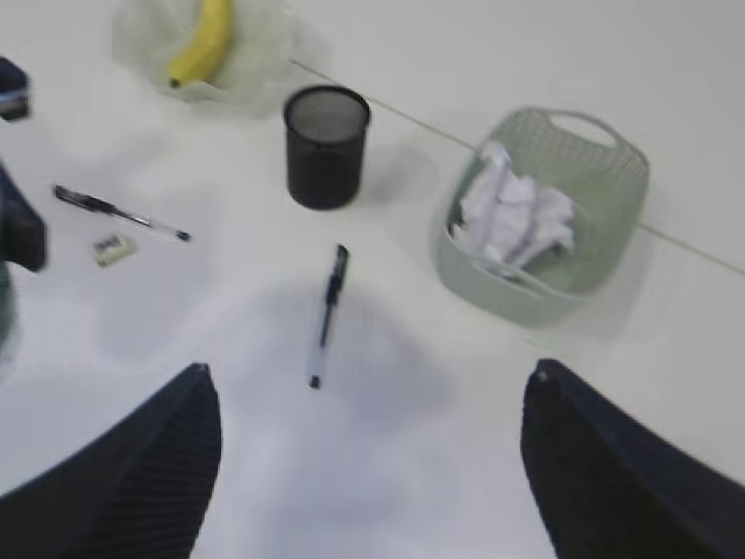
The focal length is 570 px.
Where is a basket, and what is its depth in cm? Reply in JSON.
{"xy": [605, 175], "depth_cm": 57.8}
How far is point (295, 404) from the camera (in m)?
0.48
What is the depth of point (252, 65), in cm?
72.1
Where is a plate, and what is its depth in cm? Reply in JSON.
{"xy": [262, 57], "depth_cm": 72.8}
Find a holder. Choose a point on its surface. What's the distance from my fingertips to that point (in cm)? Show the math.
Where the fingertips would meet: pixel (369, 376), depth ≈ 12.1 cm
Holder: pixel (326, 146), depth ≈ 51.3 cm
Forward = object depth − fingertip depth = 51.3 − 12.1 = 39.2 cm
Right of the fingertips ≈ -4.2 cm
Down from the fingertips ≈ -12.5 cm
Distance = √(forward² + right² + down²) = √(39.2² + (-4.2)² + (-12.5)²) = 41.4 cm
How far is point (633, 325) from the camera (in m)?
0.55
